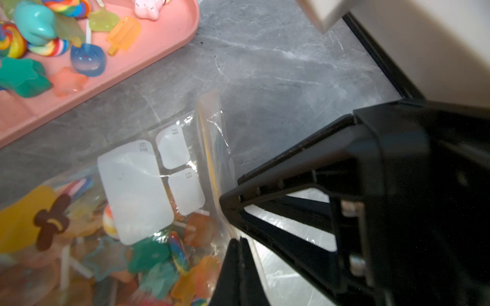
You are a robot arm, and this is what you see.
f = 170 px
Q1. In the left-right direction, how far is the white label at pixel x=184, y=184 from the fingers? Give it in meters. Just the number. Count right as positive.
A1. -0.036

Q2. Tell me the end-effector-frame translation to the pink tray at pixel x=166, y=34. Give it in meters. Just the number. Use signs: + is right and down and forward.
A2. [-0.063, -0.105, +0.112]

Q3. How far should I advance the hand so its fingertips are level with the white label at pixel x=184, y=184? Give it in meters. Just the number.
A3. 0.028

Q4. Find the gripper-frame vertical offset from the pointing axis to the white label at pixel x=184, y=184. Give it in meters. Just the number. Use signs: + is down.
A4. -0.020

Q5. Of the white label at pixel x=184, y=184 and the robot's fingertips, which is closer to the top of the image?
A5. the white label at pixel x=184, y=184

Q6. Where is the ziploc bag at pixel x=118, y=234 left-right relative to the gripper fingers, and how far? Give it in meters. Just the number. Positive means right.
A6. -0.062

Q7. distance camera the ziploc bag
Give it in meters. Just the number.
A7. 0.088

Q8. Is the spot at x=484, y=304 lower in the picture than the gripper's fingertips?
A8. yes

